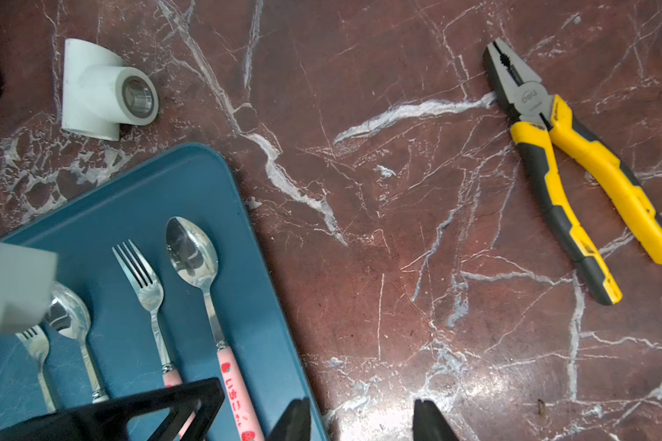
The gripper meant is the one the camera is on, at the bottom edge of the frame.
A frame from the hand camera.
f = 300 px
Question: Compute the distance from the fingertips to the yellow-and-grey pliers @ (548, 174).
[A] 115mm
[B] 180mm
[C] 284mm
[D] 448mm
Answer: [B] 180mm

